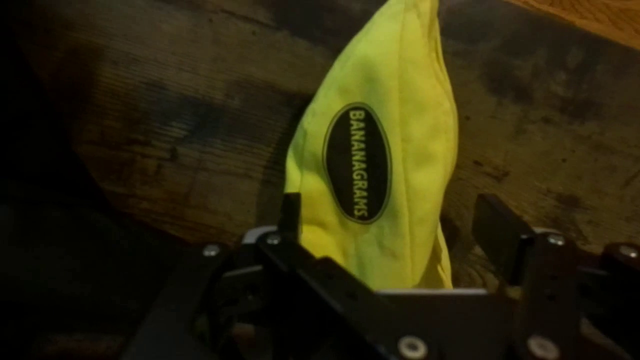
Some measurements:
How far off is the dark wooden tabletop seen at (539, 115) from whoever took this picture? Tell me briefly.
20.7 cm, roughly.
Say the depth of the spot at (51, 87). Tell me briefly.
19.1 cm.
camera to the spot at (179, 60) distance pls
Tell me briefly.
19.2 cm or so.
Range to the spot at (591, 172)? Tell me briefly.
Around 21.4 cm.
